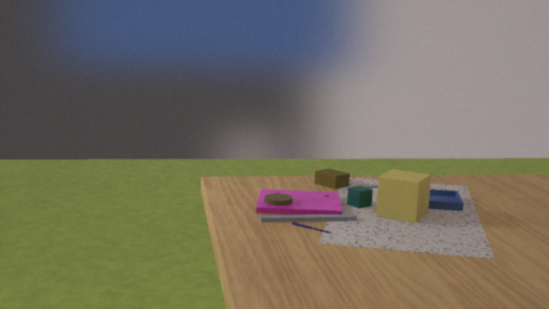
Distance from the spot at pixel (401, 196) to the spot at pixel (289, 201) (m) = 0.16
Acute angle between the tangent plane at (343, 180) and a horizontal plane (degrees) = 90
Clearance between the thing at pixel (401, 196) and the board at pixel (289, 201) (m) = 0.05
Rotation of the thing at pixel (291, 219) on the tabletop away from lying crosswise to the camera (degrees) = 8
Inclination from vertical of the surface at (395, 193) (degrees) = 0
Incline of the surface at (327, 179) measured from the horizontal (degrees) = 89
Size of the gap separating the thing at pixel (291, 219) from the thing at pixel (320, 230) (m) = 0.01
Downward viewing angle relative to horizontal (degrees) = 12
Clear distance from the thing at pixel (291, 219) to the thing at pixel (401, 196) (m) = 0.03
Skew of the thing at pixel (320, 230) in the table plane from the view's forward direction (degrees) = 54
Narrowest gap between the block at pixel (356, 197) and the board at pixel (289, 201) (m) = 0.01
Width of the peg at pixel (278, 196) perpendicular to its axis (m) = 0.04
